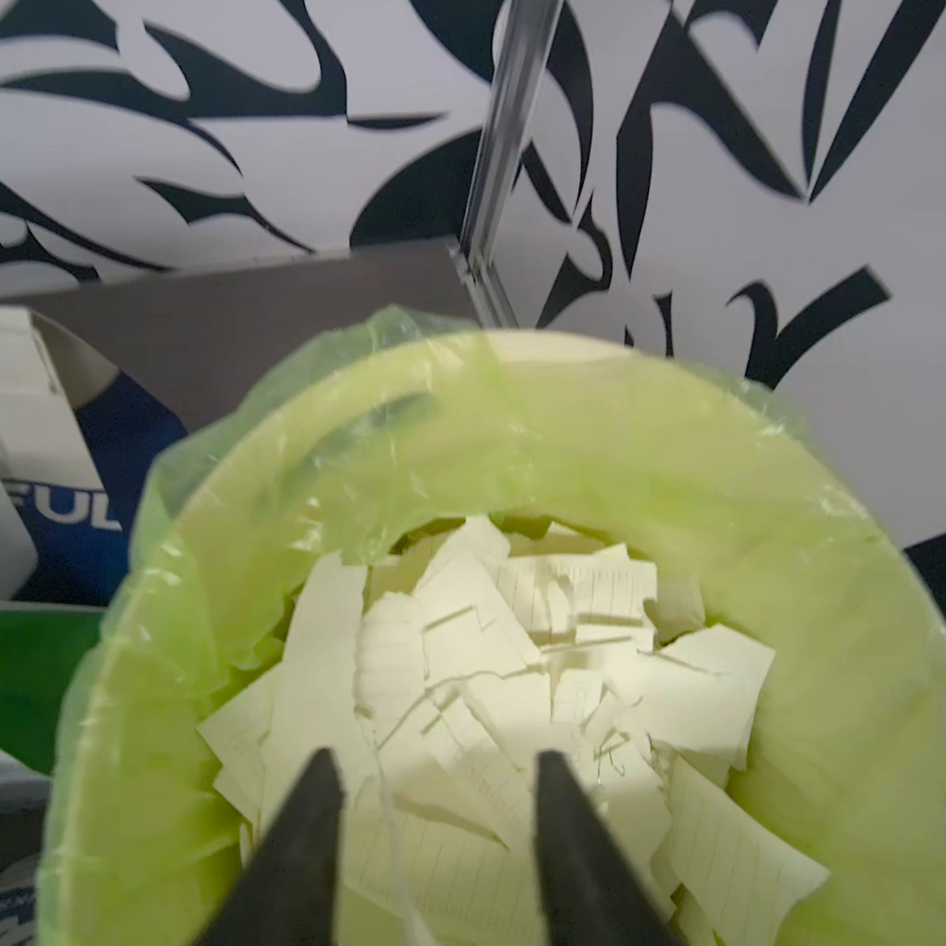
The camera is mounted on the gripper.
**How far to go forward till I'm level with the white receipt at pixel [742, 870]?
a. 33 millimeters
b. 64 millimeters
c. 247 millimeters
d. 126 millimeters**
b

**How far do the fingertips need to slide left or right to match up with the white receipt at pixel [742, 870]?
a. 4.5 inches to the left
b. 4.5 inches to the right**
b

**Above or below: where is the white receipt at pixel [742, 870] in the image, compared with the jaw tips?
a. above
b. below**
b

